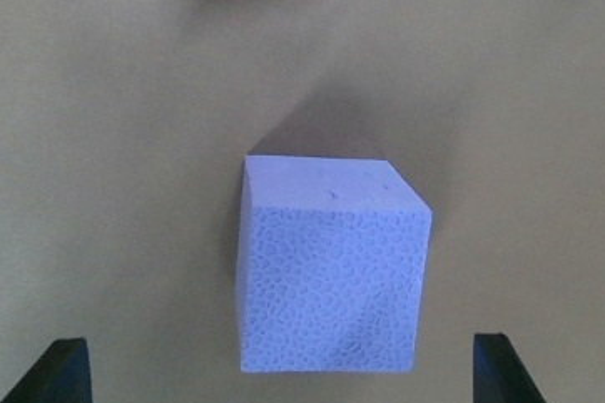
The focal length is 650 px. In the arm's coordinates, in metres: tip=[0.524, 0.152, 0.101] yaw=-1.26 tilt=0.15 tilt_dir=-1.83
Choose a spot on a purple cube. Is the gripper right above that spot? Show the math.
Purple cube: pixel (333, 263)
Where the gripper would land: (271, 263)
Error right in the picture ~ 0.021 m
Error up in the picture ~ -0.001 m
Picture right, in the arm's axes = (cos(yaw), sin(yaw)) = (cos(-1.26), sin(-1.26)) = (0.306, -0.952)
Picture up, in the arm's axes = (-sin(yaw), cos(yaw)) = (0.952, 0.306)
Move = error right * picture right + error up * picture up = 0.021 * (0.306, -0.952) + (-0.001) * (0.952, 0.306) = (0.005, -0.020) m
New position = tip + move = (0.524, 0.152) + (0.005, -0.020) = (0.529, 0.132) m
Distance to move = sqrt(0.005**2 + (-0.020)**2) = 0.021 m
Lined up (within 0.02 m)? 0.021 >= 0.02, so no
